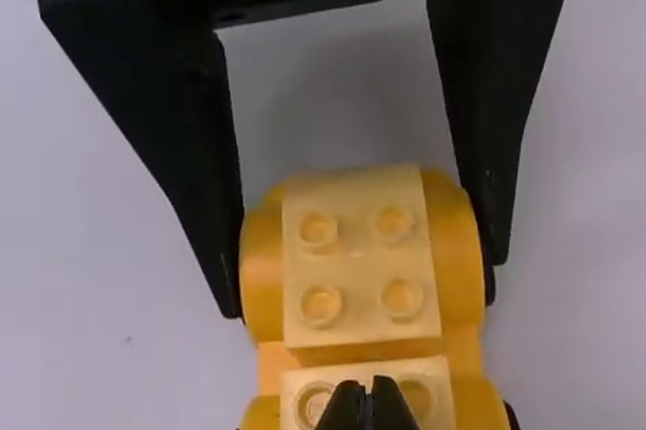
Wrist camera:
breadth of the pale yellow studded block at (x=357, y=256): 3.1cm.
